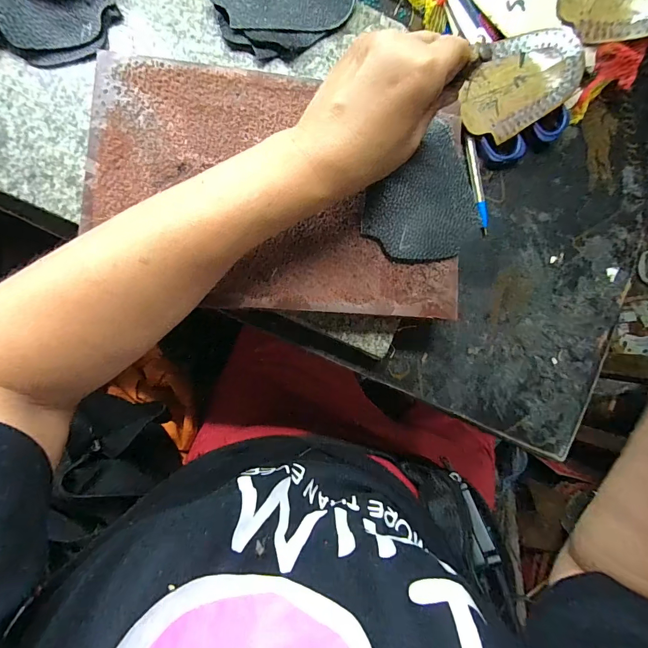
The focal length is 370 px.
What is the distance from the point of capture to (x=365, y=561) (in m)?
0.220

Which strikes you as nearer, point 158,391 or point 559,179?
point 559,179

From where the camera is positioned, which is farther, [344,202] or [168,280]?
[344,202]

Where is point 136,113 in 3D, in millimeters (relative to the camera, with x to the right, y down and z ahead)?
(-135, -152, 266)

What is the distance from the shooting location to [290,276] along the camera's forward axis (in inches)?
10.89

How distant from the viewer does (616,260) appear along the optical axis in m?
0.358

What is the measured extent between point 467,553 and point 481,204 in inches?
12.84

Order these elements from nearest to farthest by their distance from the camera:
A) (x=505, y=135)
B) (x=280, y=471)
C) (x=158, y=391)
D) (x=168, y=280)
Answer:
1. (x=168, y=280)
2. (x=280, y=471)
3. (x=505, y=135)
4. (x=158, y=391)

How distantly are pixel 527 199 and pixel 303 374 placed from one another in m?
0.336

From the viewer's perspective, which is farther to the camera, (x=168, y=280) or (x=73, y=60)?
(x=73, y=60)

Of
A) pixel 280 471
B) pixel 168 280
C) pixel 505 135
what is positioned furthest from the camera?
pixel 505 135

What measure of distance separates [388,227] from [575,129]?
0.234 meters

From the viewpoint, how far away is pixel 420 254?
28.8 centimetres

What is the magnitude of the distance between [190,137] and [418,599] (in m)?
0.329

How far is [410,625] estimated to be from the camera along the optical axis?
18.8 cm

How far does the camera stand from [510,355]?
1.111 ft

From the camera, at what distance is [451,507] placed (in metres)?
0.384

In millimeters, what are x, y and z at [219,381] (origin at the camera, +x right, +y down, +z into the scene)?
(-145, 79, 518)

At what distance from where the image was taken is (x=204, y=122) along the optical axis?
273mm

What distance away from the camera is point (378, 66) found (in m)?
0.200

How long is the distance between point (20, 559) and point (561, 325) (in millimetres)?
406

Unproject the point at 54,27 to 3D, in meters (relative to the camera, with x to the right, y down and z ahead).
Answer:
(-0.202, -0.222, 0.275)

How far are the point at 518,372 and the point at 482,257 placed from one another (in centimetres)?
10.8
